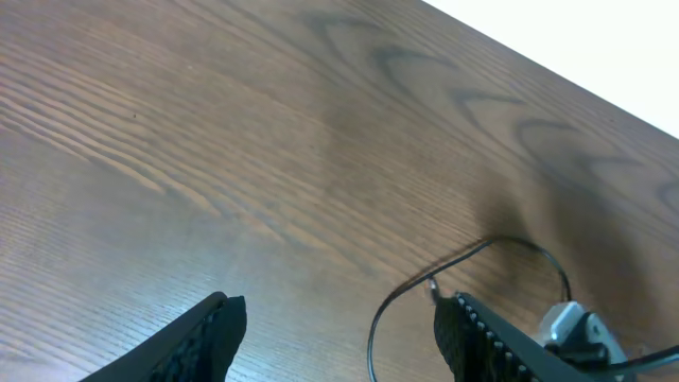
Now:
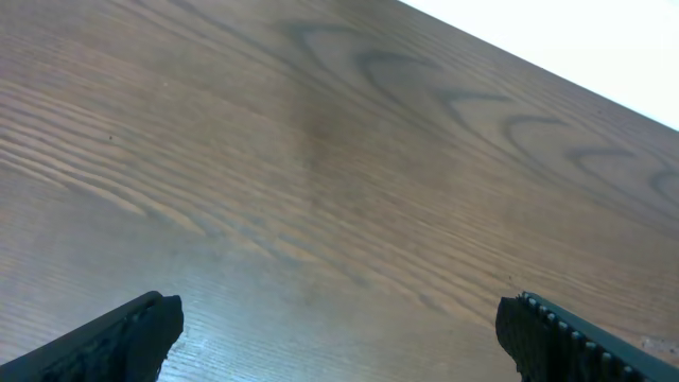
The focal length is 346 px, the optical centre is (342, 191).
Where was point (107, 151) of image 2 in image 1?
[131, 128]
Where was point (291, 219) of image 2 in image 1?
[304, 205]
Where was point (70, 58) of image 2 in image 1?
[100, 37]
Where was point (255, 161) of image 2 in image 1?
[272, 148]
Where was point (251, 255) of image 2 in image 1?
[264, 238]
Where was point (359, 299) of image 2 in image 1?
[365, 288]
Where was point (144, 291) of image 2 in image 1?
[159, 266]
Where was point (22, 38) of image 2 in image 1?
[56, 15]
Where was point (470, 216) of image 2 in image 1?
[478, 215]
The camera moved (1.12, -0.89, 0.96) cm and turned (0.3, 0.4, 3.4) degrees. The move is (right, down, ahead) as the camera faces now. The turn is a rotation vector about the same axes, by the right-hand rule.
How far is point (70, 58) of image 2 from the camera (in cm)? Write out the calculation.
In image 1: (100, 37)
Lens distortion: small
With the camera's turn undone = (100, 37) rotated by (-0.3, -0.4, -3.4) degrees = (88, 53)
Shift in x = 88 - 70 = 18 px
Pixels from centre = 88 - 342 = -254 px
Depth = (focal length × move right - pixels from centre × move ahead) / shift = (346 × 1.12 - (-254) × 0.96) / 18 = (387.52 - (-243.84)) / 18 = 631.36 / 18 = 35.1 cm
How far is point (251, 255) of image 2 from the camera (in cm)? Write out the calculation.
In image 1: (264, 238)
Lens distortion: small
With the camera's turn undone = (264, 238) rotated by (-0.3, -0.4, -3.4) degrees = (264, 245)
Shift in x = 264 - 251 = 13 px
Pixels from centre = 264 - 342 = -78 px
Depth = (focal length × move right - pixels from centre × move ahead) / shift = (346 × 1.12 - (-78) × 0.96) / 13 = (387.52 - (-74.88)) / 13 = 462.4 / 13 = 35.6 cm
